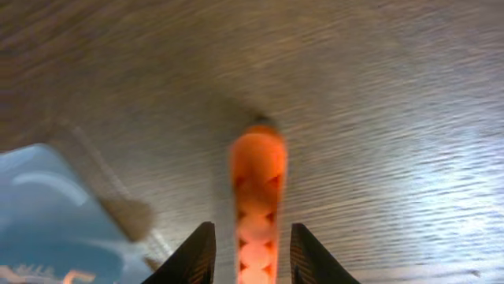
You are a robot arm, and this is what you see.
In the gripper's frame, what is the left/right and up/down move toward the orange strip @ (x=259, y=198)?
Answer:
0.4 centimeters right and 1.4 centimeters up, then it's aligned.
